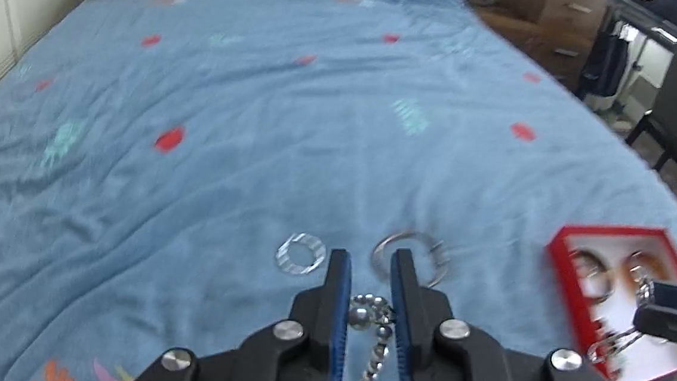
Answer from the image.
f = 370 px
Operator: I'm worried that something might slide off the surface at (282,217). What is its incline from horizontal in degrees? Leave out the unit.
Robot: 0
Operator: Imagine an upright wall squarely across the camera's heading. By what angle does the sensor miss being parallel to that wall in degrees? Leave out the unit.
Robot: 44
